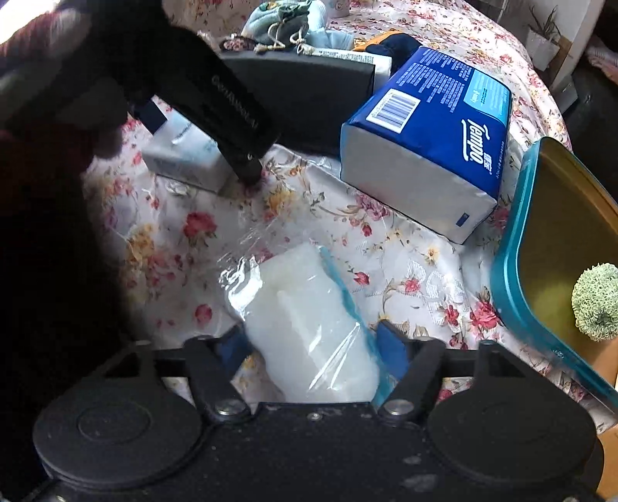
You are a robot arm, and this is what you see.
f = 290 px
**Need depth of the big blue Tempo tissue pack at x=429, y=139 from the camera.**
Approx. 14.4 cm

**Need depth of the point at x=539, y=96 from the camera.**
Approx. 30.7 cm

**Need depth of the teal-rimmed tin at x=518, y=247 from the camera.**
Approx. 15.2 cm

